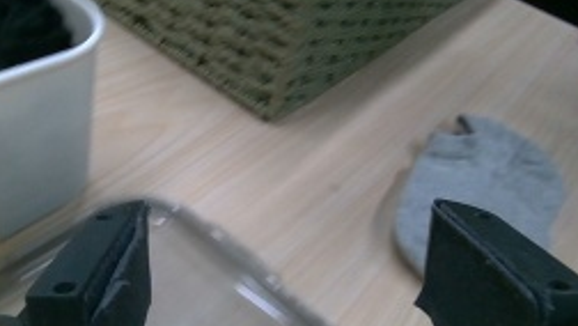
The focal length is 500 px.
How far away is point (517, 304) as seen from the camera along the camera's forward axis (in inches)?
2.96

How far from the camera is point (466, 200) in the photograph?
26.5 cm

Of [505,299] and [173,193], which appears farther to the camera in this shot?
[173,193]

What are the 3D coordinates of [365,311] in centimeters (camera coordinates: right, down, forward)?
(3.1, 6.1, 20.6)

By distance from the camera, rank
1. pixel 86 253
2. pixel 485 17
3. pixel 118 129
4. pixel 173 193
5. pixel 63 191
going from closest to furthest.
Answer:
1. pixel 86 253
2. pixel 63 191
3. pixel 173 193
4. pixel 118 129
5. pixel 485 17

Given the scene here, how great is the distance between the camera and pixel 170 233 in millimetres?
204

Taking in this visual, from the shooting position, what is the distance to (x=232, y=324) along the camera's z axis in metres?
0.182

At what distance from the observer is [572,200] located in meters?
0.303

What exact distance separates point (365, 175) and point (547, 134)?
157 millimetres

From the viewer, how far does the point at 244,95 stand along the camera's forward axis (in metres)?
0.280

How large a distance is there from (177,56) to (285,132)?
0.081m

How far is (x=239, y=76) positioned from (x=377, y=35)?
0.370ft

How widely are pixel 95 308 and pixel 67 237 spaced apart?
0.448 ft

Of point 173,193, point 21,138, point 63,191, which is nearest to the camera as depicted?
point 21,138

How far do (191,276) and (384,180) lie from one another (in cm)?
12.4

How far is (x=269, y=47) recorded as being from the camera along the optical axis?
10.13 inches

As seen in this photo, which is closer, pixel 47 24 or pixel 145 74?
pixel 47 24

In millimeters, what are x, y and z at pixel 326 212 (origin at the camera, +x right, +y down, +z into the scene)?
(18, 24, 242)

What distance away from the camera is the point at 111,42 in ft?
0.986

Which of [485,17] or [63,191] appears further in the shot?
[485,17]

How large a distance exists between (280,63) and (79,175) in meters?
0.115

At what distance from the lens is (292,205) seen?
0.786 ft

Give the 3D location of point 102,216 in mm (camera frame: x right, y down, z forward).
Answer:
(-36, 10, 92)
